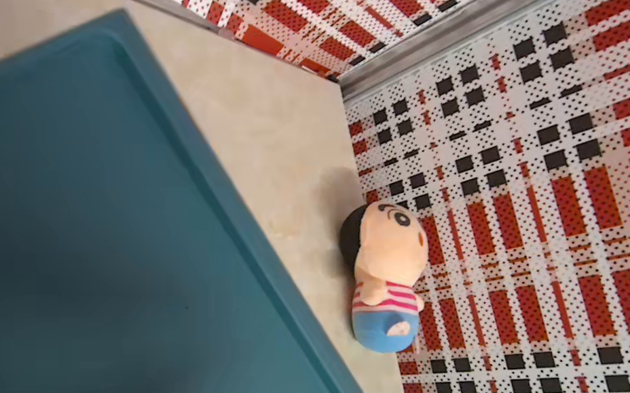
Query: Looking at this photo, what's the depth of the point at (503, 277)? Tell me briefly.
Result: The point at (503, 277) sits about 653 millimeters away.
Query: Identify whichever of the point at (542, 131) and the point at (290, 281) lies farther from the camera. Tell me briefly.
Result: The point at (542, 131), by depth.
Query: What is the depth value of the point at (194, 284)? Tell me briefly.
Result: The point at (194, 284) sits about 114 millimeters away.
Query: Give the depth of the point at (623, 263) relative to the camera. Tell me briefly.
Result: 590 millimeters from the camera.
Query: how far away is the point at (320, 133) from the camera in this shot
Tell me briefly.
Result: Depth: 641 millimeters.
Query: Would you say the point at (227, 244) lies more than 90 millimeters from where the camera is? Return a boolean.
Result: True
